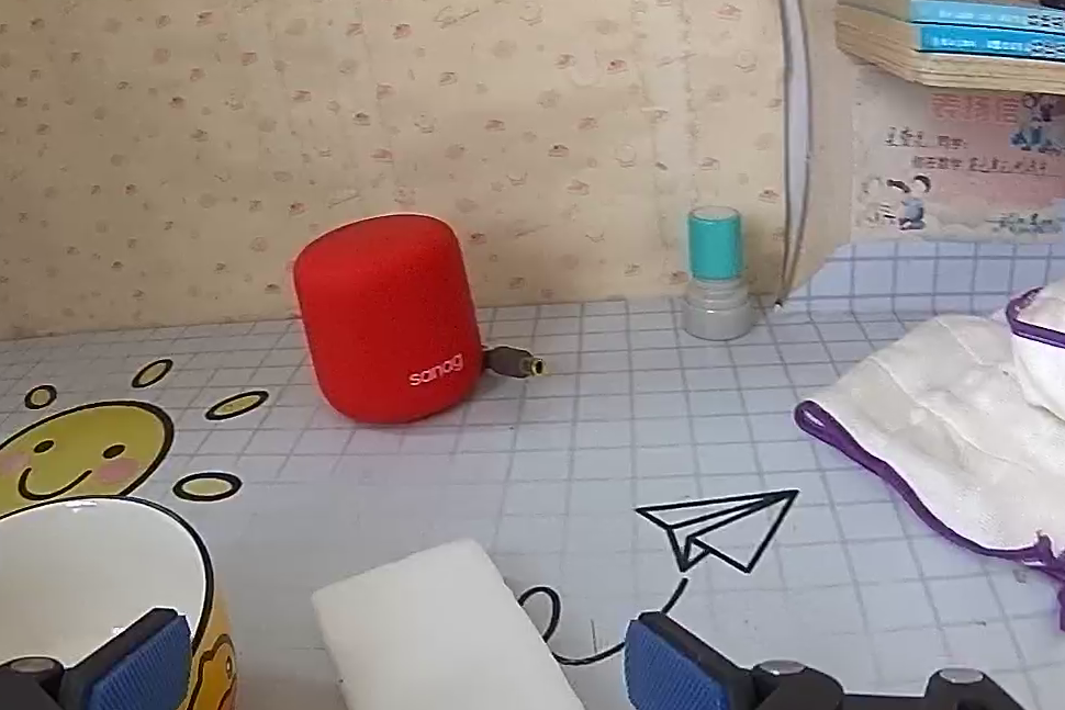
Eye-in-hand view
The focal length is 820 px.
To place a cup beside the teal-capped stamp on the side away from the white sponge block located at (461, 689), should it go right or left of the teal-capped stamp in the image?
right
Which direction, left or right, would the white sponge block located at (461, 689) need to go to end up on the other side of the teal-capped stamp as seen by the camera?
right
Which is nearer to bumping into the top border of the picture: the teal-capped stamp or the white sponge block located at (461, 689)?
the teal-capped stamp
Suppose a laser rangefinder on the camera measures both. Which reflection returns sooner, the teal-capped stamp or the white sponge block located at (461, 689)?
the white sponge block
